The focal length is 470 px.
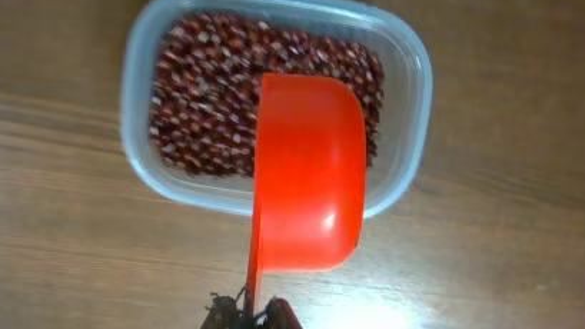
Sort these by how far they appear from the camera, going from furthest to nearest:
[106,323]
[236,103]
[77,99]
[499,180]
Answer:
[499,180], [106,323], [77,99], [236,103]

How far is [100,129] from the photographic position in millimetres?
302

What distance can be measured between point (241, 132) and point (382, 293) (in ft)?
0.57

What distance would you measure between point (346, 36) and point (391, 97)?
45 mm

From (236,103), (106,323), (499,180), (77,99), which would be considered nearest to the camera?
(236,103)

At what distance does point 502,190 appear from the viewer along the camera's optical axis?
352 mm

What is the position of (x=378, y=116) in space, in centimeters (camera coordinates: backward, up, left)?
(-28.9, 3.0, -5.2)

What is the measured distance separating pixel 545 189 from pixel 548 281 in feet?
0.24

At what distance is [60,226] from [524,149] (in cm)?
33.4

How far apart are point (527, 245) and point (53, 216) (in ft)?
1.13

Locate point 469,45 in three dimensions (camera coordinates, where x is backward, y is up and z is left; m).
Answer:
(-0.329, 0.083, -0.123)

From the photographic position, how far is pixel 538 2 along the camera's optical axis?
0.33 meters

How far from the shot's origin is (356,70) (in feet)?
0.91

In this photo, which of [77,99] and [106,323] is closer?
[77,99]

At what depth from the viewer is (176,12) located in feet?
0.77

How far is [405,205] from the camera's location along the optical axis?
343 millimetres

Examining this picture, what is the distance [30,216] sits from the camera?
0.31 m

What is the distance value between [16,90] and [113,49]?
0.07 meters

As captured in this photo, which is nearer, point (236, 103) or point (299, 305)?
point (236, 103)

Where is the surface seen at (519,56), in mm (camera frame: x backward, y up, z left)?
(-336, 76, -160)

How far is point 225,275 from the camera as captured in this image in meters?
0.33

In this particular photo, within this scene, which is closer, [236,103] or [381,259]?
[236,103]

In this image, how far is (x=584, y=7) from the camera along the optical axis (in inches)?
13.25
